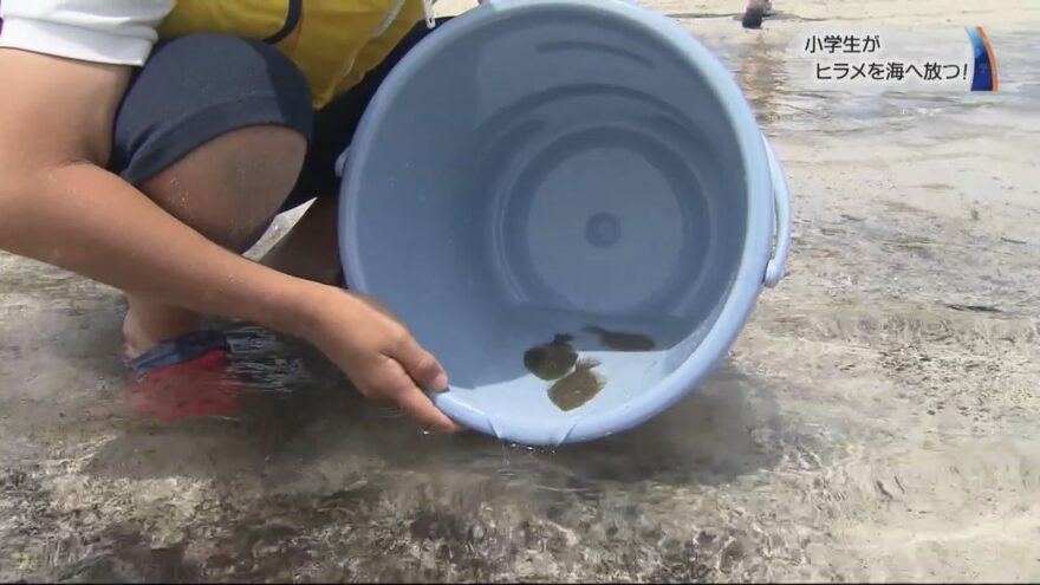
- camera to the spot at [202, 82] distance pls
Round it. Don't use digits.
- One hundred thirty-one centimetres
- Find the distance between the bucket handle @ [780, 219] and the camera. Round it. Don't use digits.
- One hundred thirty-five centimetres
- Tell me the distance from the viewpoint to the small flounder fish @ [622, 339]. Round it. Don't use digits.
- One hundred fifty-seven centimetres
- Can you tell how far the navy blue shorts is from the camera? Round it. Don't use digits.
- One hundred thirty-one centimetres
- Using depth, how far is the navy blue shorts @ [234, 101] from the bucket handle @ [780, 219]? Round it. Don't use digits.
- Forty-six centimetres
- How far does the camera sit from the red sandal? Round it. Don't use digits.
- One hundred forty-six centimetres
- How far into the scene is the spot at [121, 417], counting from the camera? Round it. Don't use digits.
- One hundred forty-two centimetres
